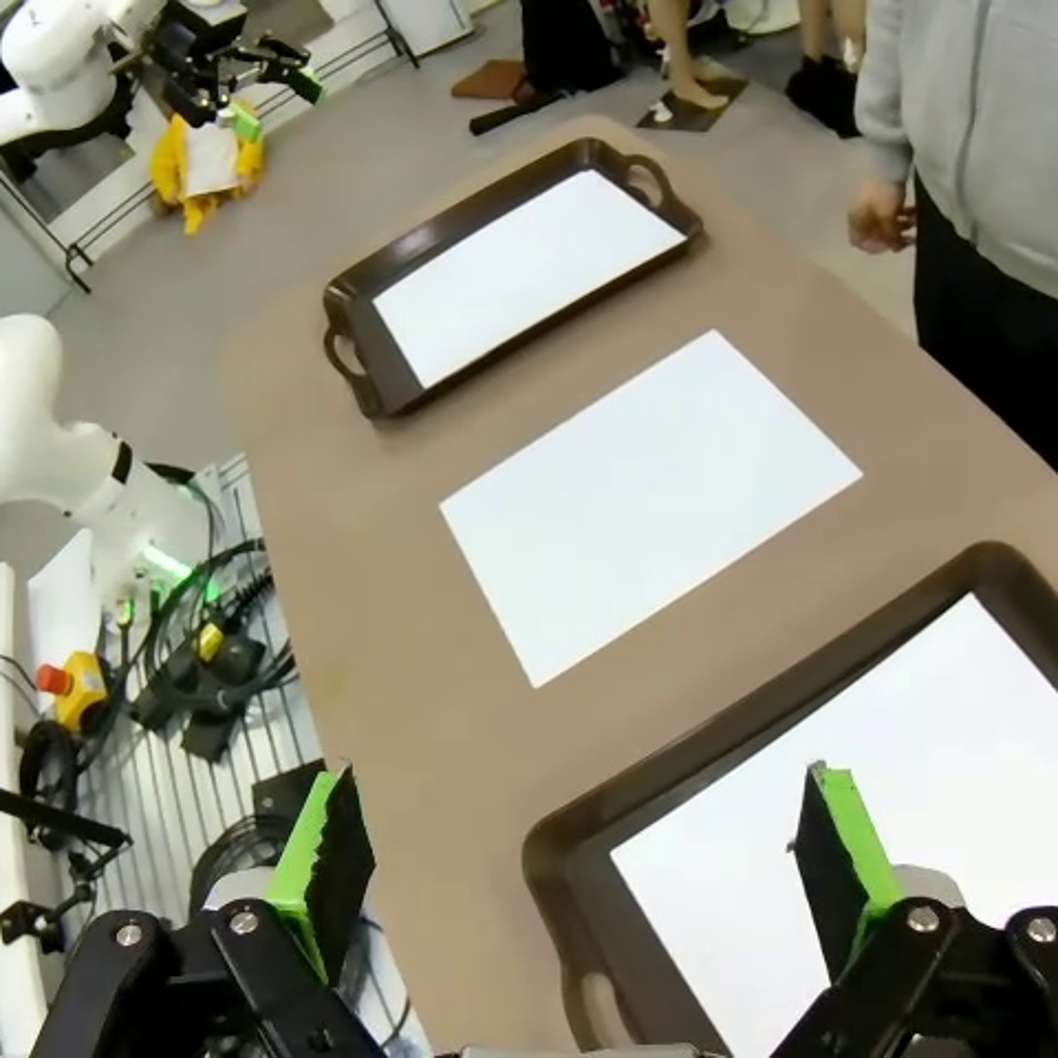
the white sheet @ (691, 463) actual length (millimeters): 294
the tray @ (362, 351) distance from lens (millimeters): 848
